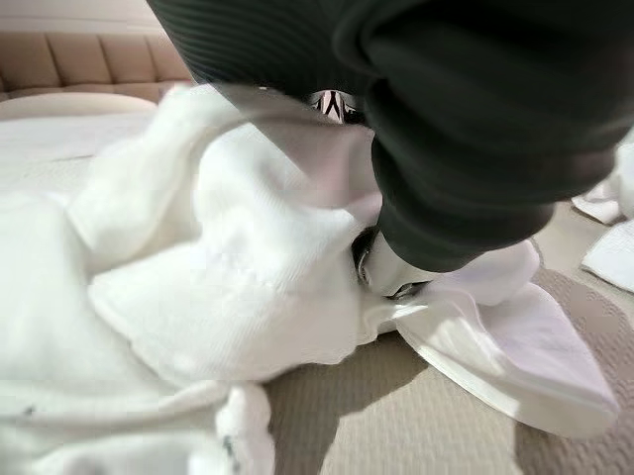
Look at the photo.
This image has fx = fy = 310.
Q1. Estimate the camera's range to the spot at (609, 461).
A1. approx. 7.8 cm

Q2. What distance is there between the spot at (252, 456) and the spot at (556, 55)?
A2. approx. 9.3 cm

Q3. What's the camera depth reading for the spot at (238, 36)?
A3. approx. 6.7 cm

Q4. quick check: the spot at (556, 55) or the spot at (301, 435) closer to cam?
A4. the spot at (556, 55)

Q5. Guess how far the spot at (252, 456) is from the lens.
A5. approx. 7.4 cm

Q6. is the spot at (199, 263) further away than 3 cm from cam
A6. yes

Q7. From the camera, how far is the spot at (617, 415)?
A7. approx. 8.1 cm

